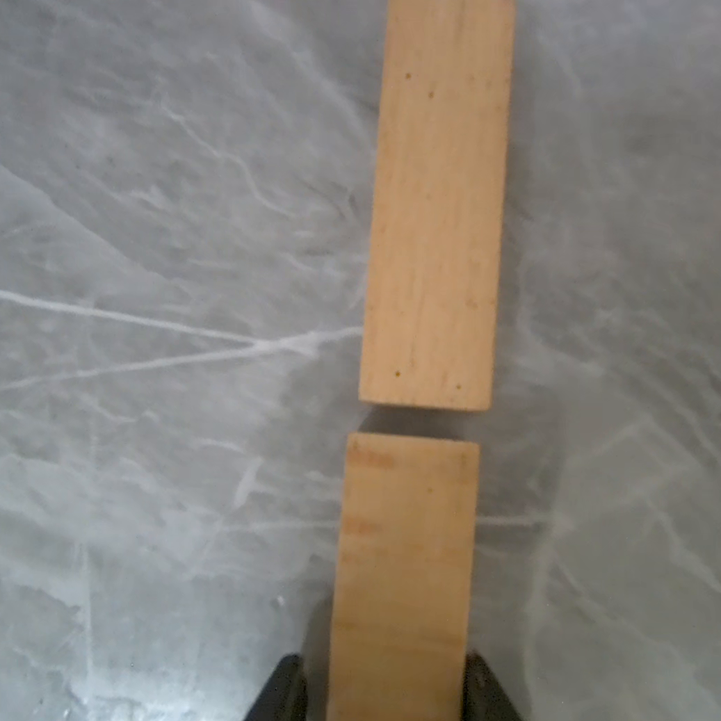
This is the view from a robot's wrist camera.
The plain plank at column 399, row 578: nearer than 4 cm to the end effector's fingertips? yep
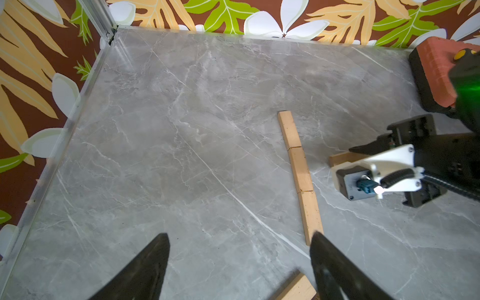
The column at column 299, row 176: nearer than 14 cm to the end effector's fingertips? nope
